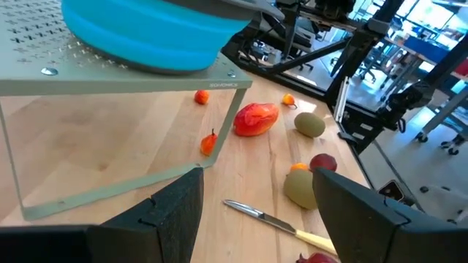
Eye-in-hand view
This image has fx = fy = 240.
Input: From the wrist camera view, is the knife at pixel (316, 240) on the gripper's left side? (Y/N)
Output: N
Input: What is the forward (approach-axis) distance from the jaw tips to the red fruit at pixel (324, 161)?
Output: ~28.7 centimetres
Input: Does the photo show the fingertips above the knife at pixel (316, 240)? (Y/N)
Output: Y
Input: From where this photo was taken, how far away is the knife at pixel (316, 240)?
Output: ~31.6 centimetres
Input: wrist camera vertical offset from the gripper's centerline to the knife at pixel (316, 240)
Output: down 18.7 centimetres
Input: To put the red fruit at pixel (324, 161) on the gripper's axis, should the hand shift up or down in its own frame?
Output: down
